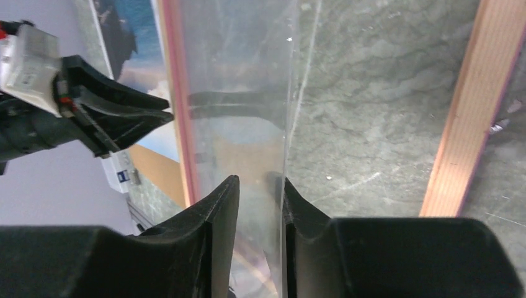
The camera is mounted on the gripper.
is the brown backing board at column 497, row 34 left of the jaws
No

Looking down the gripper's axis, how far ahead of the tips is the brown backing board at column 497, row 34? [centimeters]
Roughly 4.2 centimeters ahead of the tips.

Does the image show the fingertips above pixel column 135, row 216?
Yes.

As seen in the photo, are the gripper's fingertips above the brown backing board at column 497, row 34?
No.

